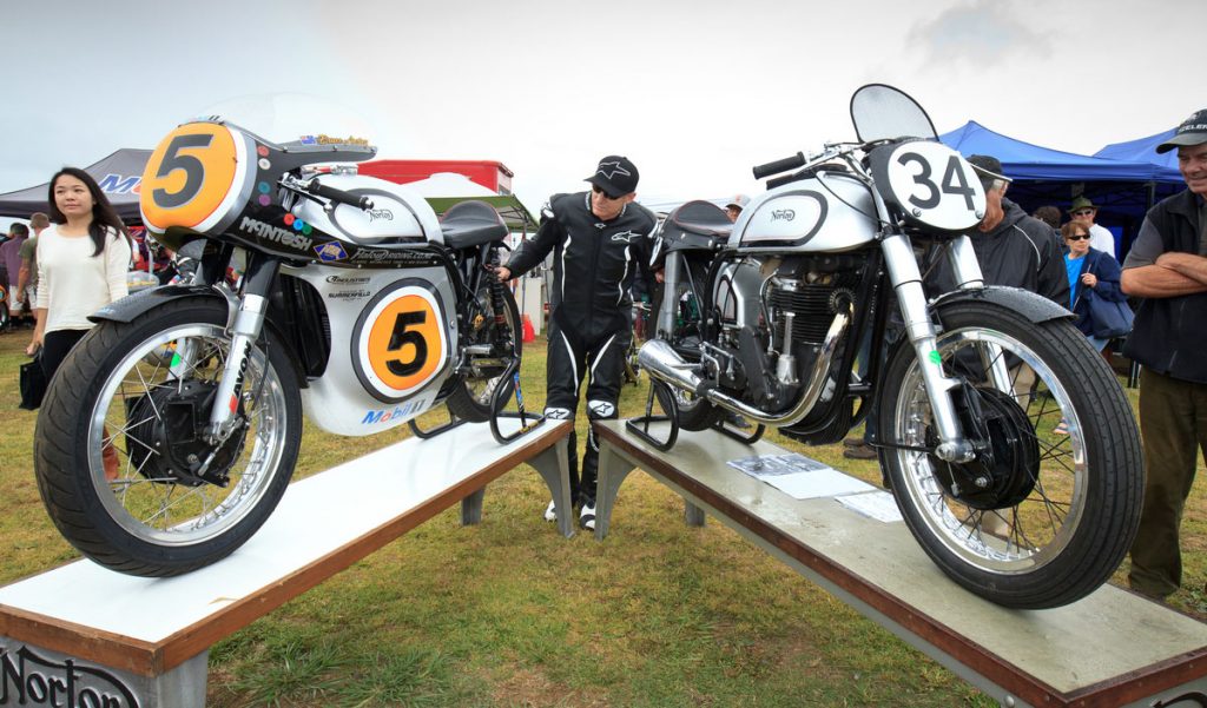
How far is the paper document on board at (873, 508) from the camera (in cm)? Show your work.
Endpoints: (835, 498), (902, 521)
Actual size ≈ 23.2 cm
Apparent size = √((902 - 835)² + (521 - 498)²) = 71 px
Focal length ≈ 680 px
Distance from the camera = focal length · actual size / apparent size = 680 · 23.2 / 71 = 222.2 cm
